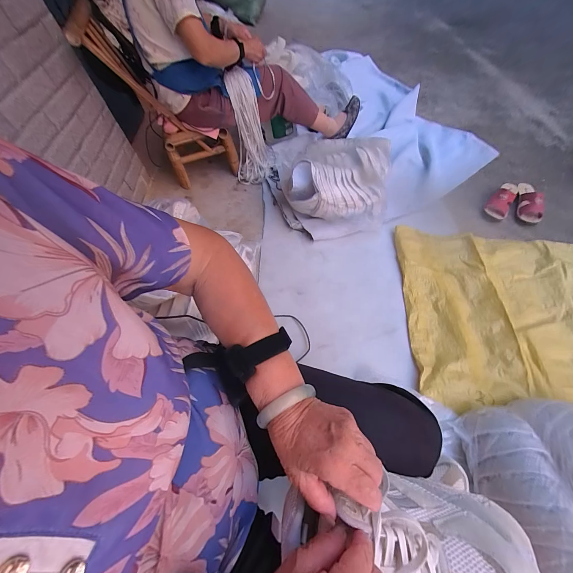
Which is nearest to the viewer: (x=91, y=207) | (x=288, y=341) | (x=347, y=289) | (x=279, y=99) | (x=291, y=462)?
(x=91, y=207)

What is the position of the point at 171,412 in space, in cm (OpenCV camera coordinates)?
(-9.2, 10.1, 21.5)

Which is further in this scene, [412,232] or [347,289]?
[412,232]

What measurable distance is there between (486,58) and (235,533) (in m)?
2.997

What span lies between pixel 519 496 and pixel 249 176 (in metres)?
1.348

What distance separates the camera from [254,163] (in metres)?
1.223

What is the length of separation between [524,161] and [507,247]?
588 millimetres

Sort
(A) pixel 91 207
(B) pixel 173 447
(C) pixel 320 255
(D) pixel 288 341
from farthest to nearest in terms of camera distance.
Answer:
(C) pixel 320 255
(D) pixel 288 341
(B) pixel 173 447
(A) pixel 91 207

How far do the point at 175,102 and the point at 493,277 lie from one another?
4.337ft

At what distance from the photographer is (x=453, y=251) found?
98.3 centimetres

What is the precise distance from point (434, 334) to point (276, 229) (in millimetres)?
690

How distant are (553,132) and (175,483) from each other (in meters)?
2.157

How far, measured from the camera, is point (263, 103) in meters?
1.164

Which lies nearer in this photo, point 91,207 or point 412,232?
point 91,207

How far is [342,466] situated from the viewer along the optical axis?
0.722ft

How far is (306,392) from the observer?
0.268m

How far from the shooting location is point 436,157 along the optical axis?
129.5cm

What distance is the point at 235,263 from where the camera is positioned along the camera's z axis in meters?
0.306

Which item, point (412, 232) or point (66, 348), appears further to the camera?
point (412, 232)

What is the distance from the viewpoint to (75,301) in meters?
0.165

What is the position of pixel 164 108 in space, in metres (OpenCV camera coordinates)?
(-0.473, -0.688, 1.041)

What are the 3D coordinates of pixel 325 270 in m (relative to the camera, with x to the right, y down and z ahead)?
(0.140, -0.057, 0.972)

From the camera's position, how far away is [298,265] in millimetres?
1003
